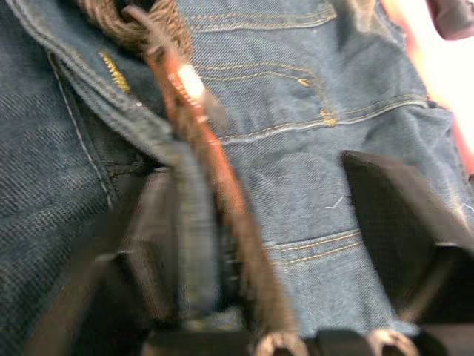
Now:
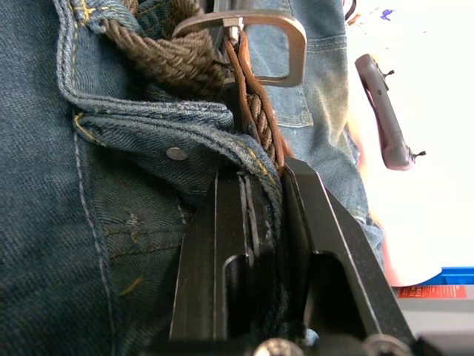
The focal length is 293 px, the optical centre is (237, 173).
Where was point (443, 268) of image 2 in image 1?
out of view
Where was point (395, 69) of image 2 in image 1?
out of view
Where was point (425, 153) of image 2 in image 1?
out of view
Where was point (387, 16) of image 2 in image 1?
out of view
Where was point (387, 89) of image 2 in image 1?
out of view
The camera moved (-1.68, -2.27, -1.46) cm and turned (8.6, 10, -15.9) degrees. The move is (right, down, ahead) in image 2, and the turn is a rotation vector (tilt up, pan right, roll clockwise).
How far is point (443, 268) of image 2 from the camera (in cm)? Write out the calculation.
In image 1: out of view, so can't triangulate
Estimated depth ≈ 49.4 cm
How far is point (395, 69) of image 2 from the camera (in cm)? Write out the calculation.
In image 1: out of view, so can't triangulate
Estimated depth ≈ 58.0 cm
